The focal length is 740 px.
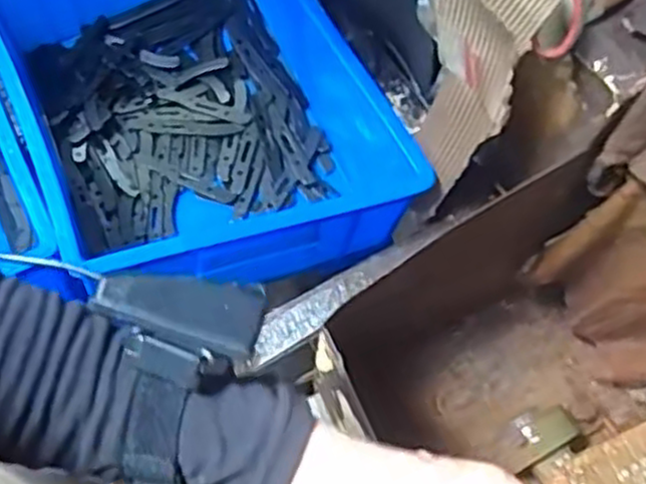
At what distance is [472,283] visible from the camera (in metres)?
0.609

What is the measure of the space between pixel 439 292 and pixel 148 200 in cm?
29.9

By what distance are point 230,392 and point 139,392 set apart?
0.038 m

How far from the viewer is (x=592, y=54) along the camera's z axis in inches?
21.11

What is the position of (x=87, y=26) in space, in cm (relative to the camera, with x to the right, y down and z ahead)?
(-26.8, -24.4, 80.1)

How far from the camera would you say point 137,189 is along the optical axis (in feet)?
2.321

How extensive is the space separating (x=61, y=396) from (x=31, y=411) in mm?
14

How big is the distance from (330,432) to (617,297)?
0.342 meters

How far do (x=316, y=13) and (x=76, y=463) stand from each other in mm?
481

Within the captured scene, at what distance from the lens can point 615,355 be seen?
646 mm

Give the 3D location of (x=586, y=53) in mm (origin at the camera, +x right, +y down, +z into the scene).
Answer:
(175, -130, 537)

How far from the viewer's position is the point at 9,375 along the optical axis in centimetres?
29.6

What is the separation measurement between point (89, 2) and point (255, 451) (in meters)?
0.623

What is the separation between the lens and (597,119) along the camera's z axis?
0.550 meters

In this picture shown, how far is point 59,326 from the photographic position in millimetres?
307

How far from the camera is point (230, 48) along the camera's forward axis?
802 mm

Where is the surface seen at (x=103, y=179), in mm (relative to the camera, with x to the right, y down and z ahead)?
(-220, -62, 711)

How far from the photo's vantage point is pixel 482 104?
0.551 metres
